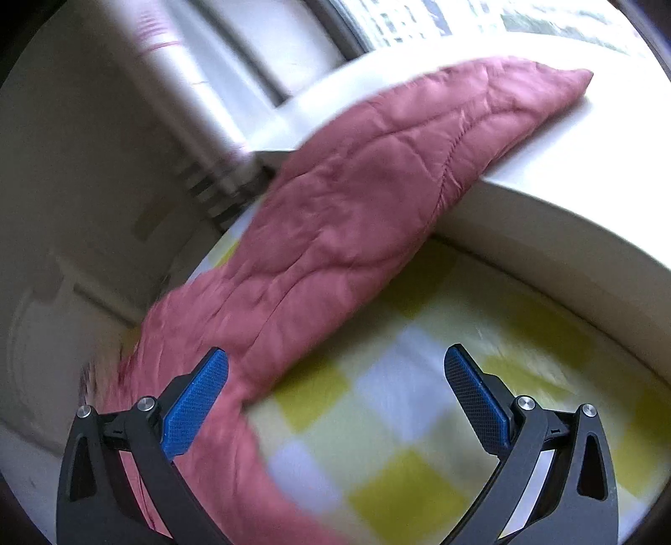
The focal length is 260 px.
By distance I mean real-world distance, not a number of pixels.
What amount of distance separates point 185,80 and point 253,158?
176mm

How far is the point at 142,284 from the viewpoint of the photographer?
2.883ft

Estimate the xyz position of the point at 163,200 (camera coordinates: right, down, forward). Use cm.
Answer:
(-68.2, -29.7, 81.9)

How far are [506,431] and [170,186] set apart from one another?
3.626 feet

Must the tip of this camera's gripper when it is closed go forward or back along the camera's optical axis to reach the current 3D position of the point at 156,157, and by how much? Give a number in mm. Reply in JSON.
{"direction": "forward", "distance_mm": 595}

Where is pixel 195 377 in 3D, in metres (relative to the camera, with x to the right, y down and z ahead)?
(-0.052, 0.037, 0.079)

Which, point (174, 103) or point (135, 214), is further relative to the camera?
point (135, 214)

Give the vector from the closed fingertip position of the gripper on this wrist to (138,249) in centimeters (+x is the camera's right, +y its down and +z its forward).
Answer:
(-80.9, -14.7, 69.2)

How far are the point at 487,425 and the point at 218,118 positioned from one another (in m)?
0.43

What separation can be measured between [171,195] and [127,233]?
0.24 meters

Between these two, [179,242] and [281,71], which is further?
[179,242]

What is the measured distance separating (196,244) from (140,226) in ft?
1.01

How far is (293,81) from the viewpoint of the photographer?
483mm

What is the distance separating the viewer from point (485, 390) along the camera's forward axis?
0.07 meters

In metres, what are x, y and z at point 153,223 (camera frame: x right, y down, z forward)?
(-0.733, -0.211, 0.828)

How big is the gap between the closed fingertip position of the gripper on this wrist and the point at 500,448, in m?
0.09

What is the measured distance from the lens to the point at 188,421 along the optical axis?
66mm

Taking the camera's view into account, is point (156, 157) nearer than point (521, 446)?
No

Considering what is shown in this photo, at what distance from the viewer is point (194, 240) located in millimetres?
834

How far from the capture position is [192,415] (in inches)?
2.74

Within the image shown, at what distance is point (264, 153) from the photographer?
12.49 inches

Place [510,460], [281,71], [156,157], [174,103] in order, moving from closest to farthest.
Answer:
[510,460]
[174,103]
[281,71]
[156,157]

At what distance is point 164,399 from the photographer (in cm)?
6.4

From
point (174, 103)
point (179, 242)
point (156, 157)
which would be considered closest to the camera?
point (174, 103)

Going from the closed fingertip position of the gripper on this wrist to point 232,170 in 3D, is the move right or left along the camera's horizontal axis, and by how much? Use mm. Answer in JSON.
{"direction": "left", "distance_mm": 166}

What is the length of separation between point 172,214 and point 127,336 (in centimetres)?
61.4

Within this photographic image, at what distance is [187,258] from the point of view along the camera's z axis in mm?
782
